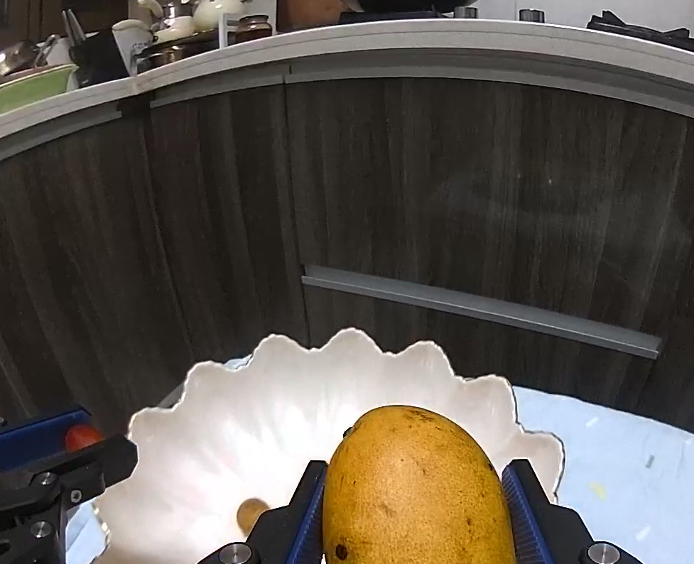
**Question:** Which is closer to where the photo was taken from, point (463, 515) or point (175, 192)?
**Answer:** Point (463, 515).

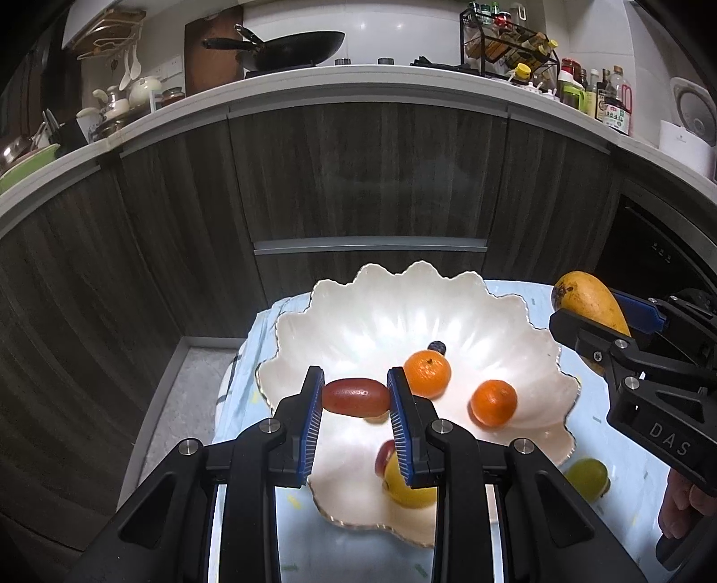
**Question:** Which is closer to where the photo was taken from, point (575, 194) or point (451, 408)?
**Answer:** Point (451, 408).

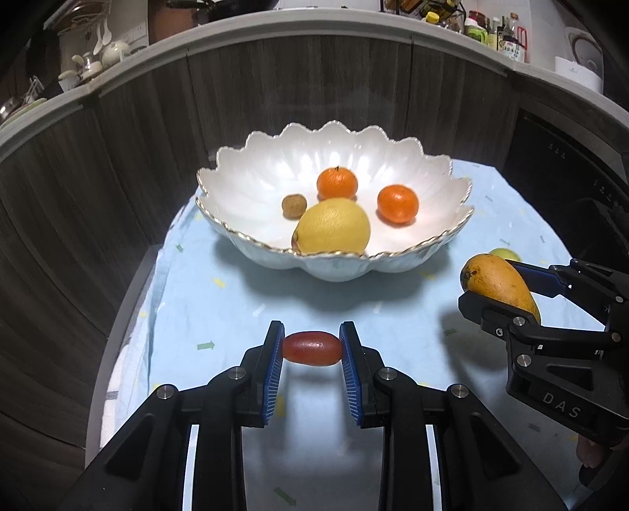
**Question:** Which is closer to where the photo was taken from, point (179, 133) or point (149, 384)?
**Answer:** Point (149, 384).

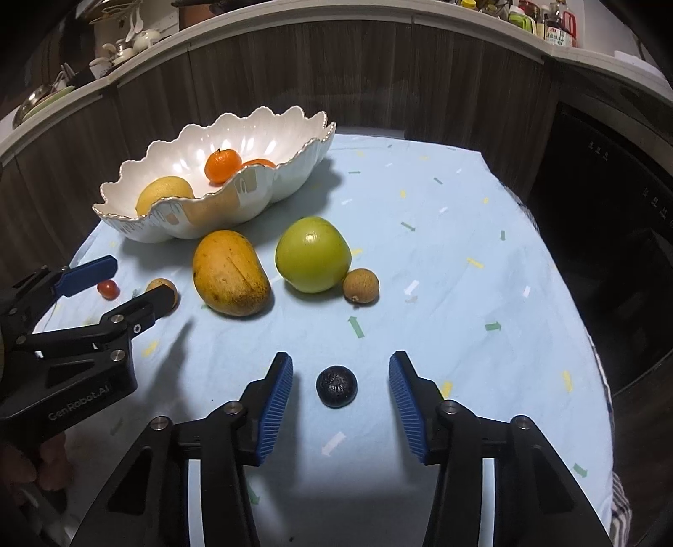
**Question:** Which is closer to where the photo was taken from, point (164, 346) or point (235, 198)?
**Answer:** Point (164, 346).

